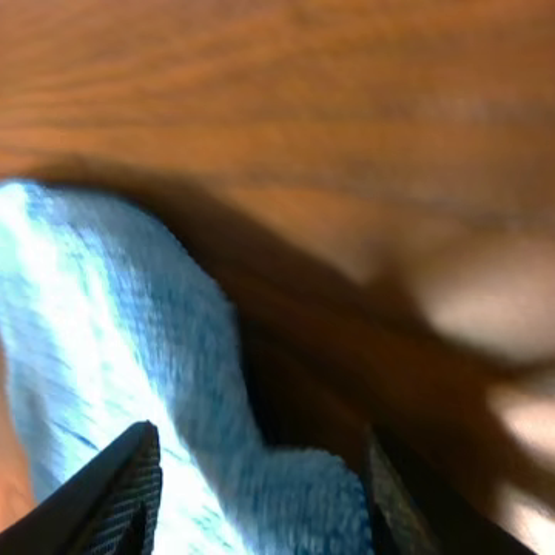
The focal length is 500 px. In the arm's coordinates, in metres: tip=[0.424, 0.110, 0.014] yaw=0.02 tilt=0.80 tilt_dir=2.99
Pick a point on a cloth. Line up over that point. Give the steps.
Cloth: pixel (74, 324)
Spot straight below the gripper: (342, 404)
Gap right in the picture ≈ -0.133 m
Gap up in the picture ≈ -0.020 m (as if seen from straight overhead; perspective puts the point's pixel above the landing spot)
Picture right, in the arm's axes = (cos(yaw), sin(yaw)) = (cos(0.02), sin(0.02)) = (1.000, 0.020)
Picture up, in the arm's axes = (-sin(yaw), cos(yaw)) = (-0.020, 1.000)
Move = gap right × picture right + gap up × picture up = -0.133 × (1.000, 0.020) + (-0.020) × (-0.020, 1.000) = (-0.133, -0.023) m
Goal = tip + move = (0.424, 0.110) + (-0.133, -0.023) = (0.291, 0.087) m
Length of the move = √((-0.133)² + (-0.023)²) = 0.135 m
Lined up to begin with (within 0.02 m)? 0.135 ≥ 0.02, so no
